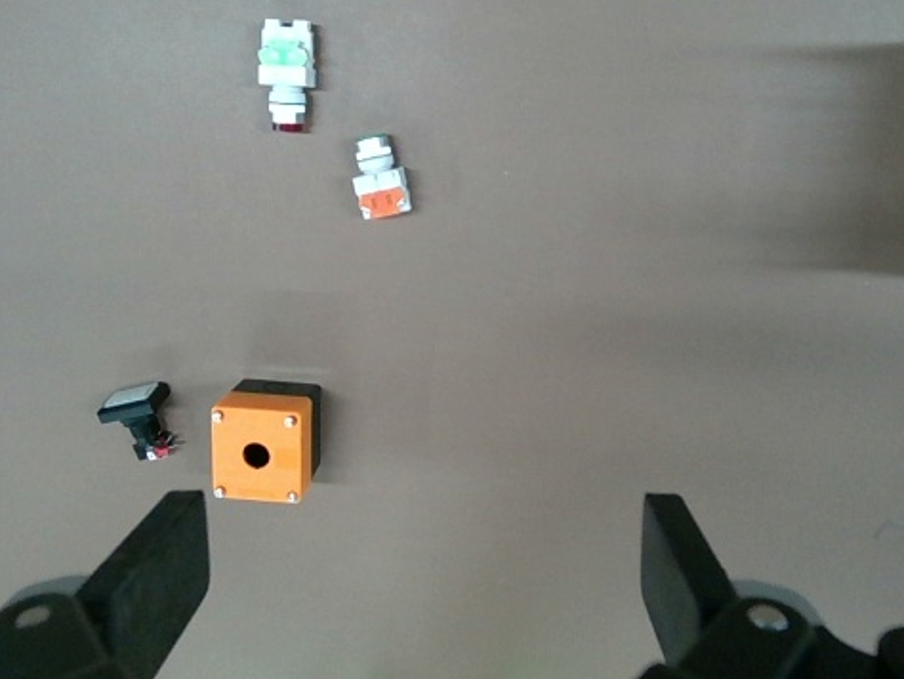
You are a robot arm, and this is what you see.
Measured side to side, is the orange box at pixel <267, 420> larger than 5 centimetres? Yes
